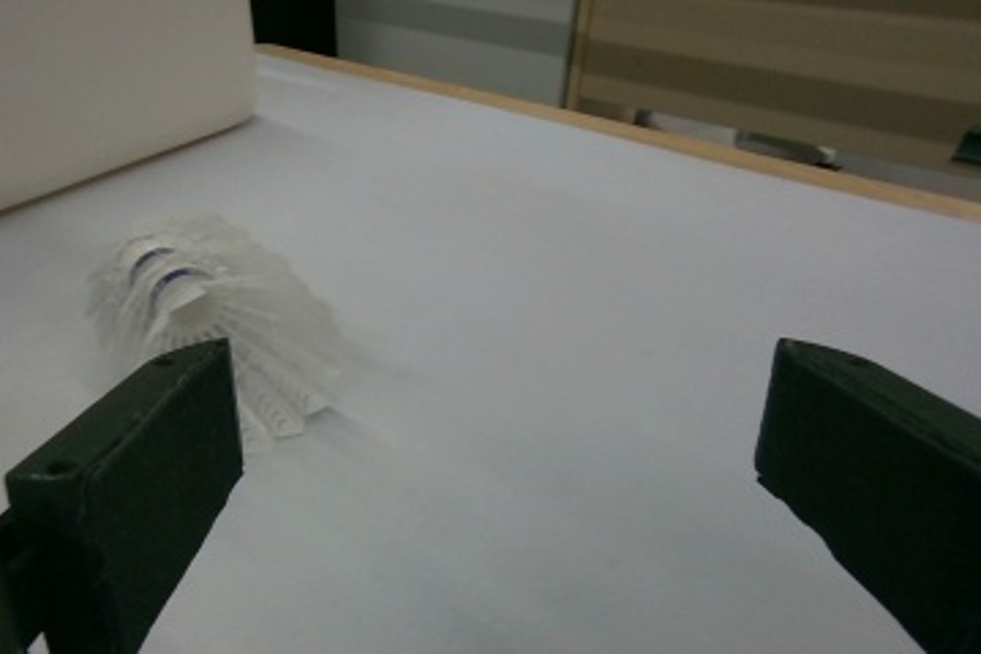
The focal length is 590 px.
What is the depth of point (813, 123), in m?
1.236
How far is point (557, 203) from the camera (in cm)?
34.3
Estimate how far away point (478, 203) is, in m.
0.341
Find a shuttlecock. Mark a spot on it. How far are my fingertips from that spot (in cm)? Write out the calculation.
Where the fingertips would meet: pixel (492, 360), depth ≈ 11.2 cm
Shuttlecock: pixel (208, 320), depth ≈ 19.2 cm
Forward = object depth − fingertip depth = 19.2 − 11.2 = 8.0 cm
Right of the fingertips ≈ -8.6 cm
Down from the fingertips ≈ -0.8 cm
Distance = √(forward² + right² + down²) = √(8.0² + (-8.6)² + (-0.8)²) = 11.8 cm
